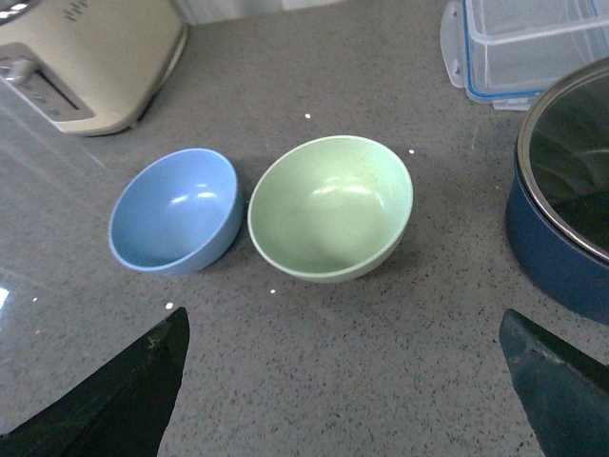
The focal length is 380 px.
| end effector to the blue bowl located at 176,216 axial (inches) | 10.9 |
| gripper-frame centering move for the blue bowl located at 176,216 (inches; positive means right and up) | -5.7, -4.5 |
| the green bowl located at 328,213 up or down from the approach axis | down |
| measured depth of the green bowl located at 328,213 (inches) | 13.8 |
